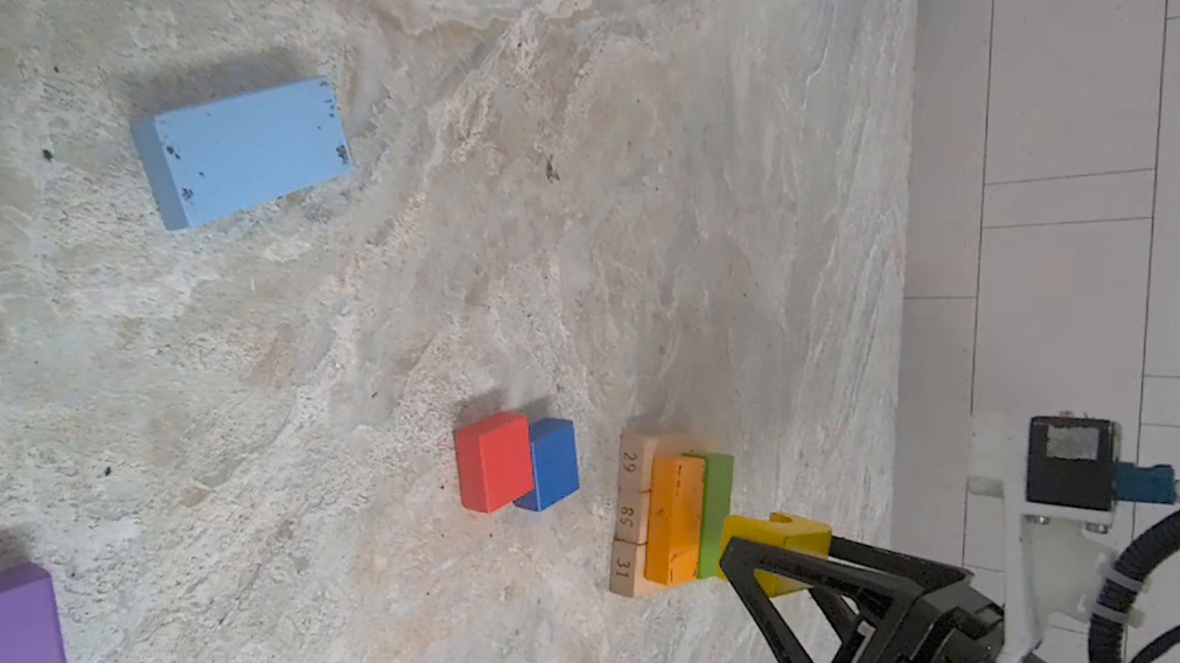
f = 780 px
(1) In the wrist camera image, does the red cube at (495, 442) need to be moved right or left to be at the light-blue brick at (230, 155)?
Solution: Left.
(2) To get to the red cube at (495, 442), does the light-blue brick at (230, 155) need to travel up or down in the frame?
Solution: Down.
